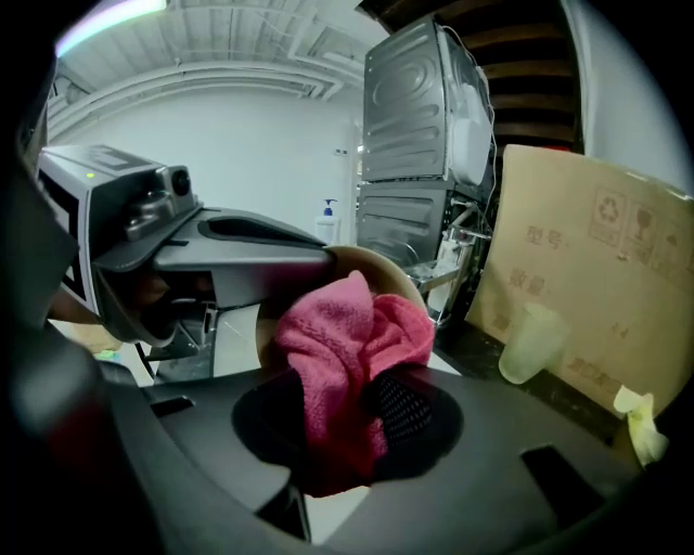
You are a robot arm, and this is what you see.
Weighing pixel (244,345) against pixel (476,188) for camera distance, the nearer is pixel (244,345).
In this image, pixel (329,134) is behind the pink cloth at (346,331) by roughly 1731 mm.
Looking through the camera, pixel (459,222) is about 513 mm away.
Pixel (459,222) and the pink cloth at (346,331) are 626 mm apart.
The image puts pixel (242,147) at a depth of 1387 mm.
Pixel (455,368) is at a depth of 194 mm.
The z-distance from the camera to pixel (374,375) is 81 mm.
